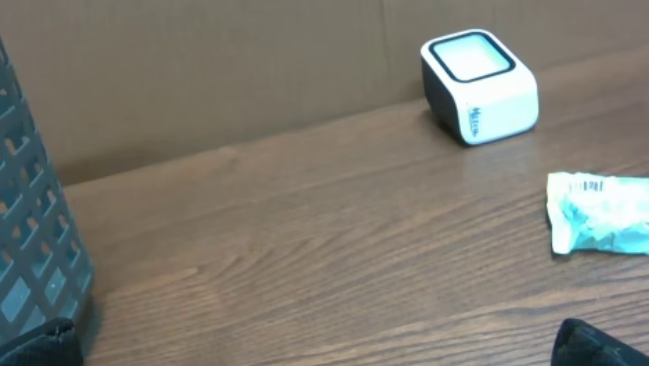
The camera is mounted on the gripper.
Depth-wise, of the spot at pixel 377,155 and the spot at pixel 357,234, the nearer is the spot at pixel 357,234.
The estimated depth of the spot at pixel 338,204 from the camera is 441 millimeters.
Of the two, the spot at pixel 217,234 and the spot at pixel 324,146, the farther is the spot at pixel 324,146.
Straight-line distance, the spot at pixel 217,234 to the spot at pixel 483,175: 263 millimeters.
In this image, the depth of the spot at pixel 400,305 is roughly 316 millimeters.
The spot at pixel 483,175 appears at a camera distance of 435 millimeters.
